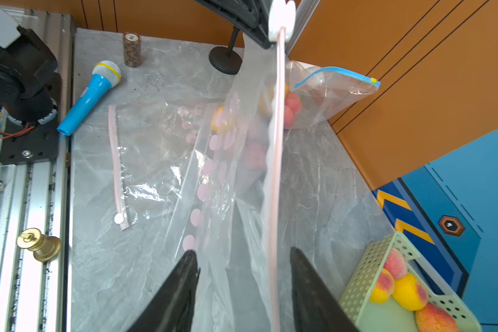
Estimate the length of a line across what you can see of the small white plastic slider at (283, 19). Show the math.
Actual size ≈ 1.2 cm
Opposite edges: (268, 19), (294, 20)
Size in the image = √((294 - 268)² + (20 - 19)²) = 26 px
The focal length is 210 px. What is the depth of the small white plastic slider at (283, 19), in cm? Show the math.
Distance from the camera = focal length · actual size / size in the image = 210 · 1.2 / 26 = 9.7 cm
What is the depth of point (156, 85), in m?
0.535
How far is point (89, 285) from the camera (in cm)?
29.7
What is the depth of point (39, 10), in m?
0.523
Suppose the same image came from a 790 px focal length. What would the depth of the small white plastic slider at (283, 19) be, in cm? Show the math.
Distance from the camera = focal length · actual size / size in the image = 790 · 1.2 / 26 = 36.5 cm
